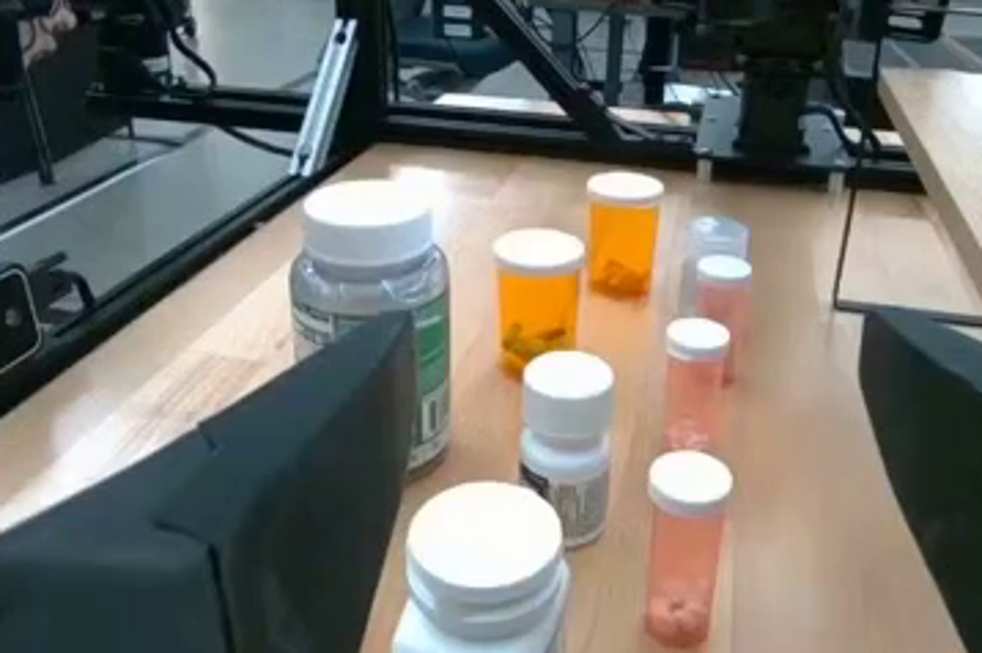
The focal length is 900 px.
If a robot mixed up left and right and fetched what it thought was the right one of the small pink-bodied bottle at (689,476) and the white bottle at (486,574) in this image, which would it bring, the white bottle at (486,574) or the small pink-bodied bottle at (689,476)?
the white bottle

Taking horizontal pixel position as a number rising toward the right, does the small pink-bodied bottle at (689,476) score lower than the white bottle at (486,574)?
no

